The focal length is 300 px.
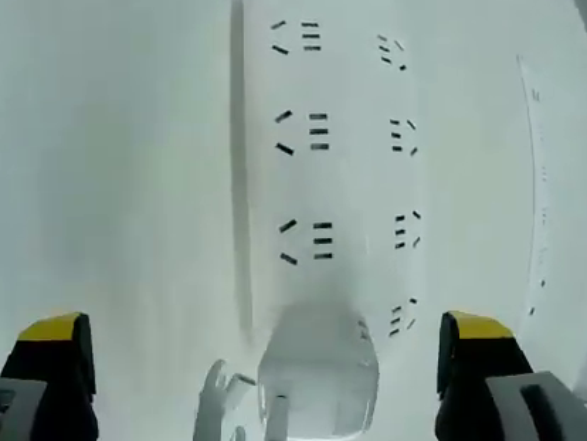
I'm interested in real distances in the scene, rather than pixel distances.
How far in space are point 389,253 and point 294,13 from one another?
12.1 cm

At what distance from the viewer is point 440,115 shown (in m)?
0.175

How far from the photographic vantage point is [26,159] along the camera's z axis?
10.6 cm

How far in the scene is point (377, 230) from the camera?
12.9cm

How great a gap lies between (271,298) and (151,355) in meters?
0.077

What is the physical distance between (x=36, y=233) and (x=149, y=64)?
106 millimetres

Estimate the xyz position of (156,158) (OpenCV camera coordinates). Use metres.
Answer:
(-0.064, -0.029, 0.128)

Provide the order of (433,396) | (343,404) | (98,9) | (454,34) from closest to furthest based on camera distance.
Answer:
1. (343,404)
2. (98,9)
3. (454,34)
4. (433,396)

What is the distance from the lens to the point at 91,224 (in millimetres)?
121

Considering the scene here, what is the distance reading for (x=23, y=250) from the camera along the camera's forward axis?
10.9 centimetres

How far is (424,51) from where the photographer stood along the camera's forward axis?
16.9 cm

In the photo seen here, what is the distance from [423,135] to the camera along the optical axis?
171 mm

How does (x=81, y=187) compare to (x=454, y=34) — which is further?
(x=454, y=34)

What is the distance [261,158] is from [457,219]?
144 mm

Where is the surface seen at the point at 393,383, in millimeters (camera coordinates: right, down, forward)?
(72, 116, 182)

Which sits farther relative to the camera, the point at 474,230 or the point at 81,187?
the point at 474,230

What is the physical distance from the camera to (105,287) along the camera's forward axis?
0.125m

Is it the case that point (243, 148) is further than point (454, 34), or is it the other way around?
point (454, 34)

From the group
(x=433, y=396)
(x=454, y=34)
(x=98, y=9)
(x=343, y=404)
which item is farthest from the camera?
(x=433, y=396)

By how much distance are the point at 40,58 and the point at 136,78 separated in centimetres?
6.6

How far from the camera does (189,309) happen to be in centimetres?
13.9

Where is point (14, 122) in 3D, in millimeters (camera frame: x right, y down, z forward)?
(-148, -48, 101)

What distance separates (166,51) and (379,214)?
0.429ft
